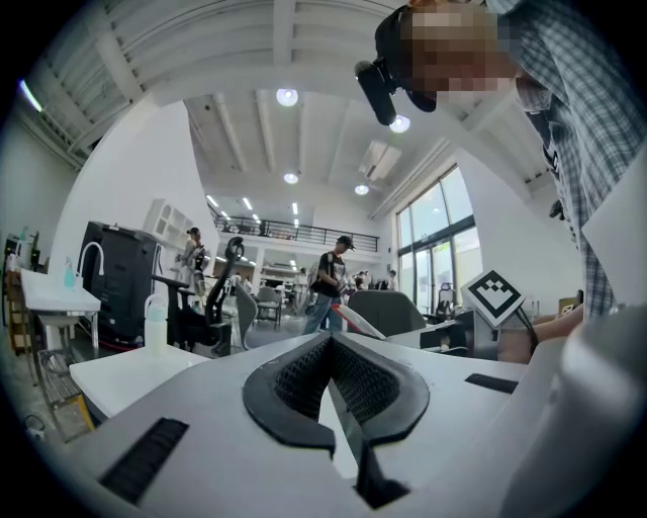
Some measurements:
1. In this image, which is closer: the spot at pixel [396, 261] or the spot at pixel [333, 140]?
The spot at pixel [333, 140]
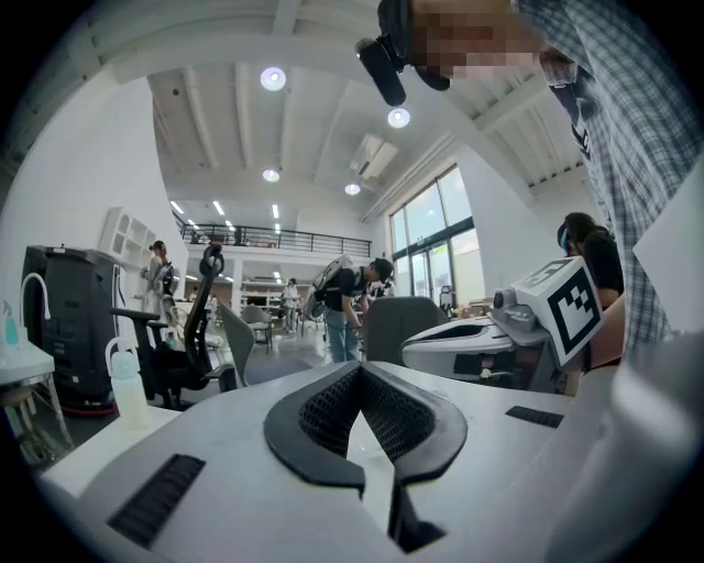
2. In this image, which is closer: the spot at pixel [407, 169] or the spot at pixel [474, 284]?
The spot at pixel [474, 284]
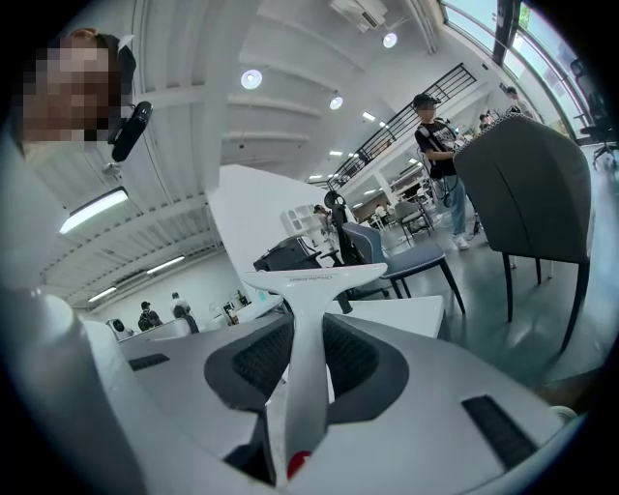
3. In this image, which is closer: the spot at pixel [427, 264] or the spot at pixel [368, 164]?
The spot at pixel [427, 264]
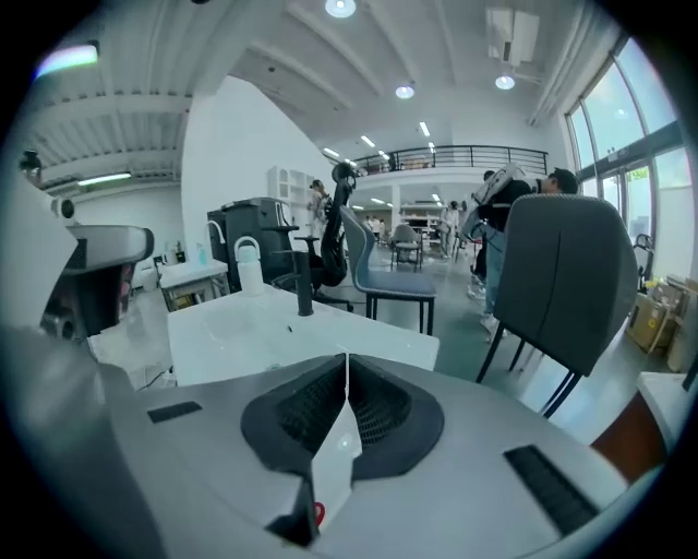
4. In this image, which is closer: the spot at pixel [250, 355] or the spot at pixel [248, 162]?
The spot at pixel [250, 355]
